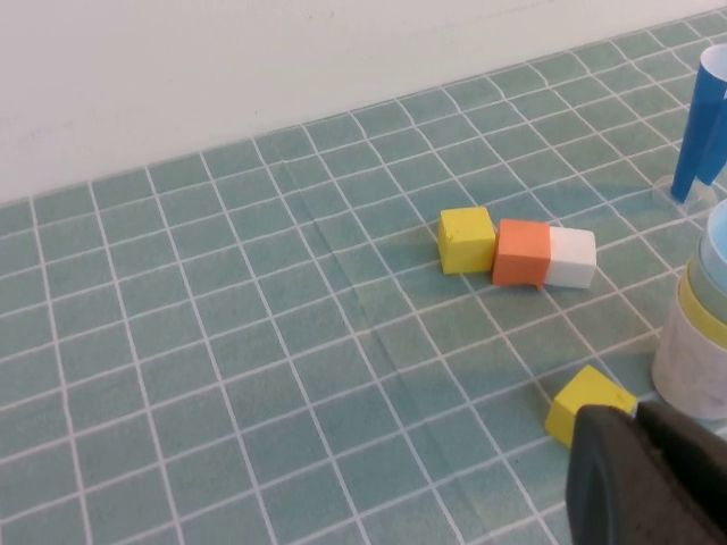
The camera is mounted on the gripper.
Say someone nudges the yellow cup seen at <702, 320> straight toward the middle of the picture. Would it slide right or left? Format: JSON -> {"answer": "left"}
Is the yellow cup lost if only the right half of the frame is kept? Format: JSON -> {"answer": "no"}
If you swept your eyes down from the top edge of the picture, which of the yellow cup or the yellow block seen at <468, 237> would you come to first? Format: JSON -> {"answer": "the yellow block"}
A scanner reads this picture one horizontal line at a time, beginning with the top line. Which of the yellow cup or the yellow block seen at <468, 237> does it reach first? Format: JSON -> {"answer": "the yellow block"}
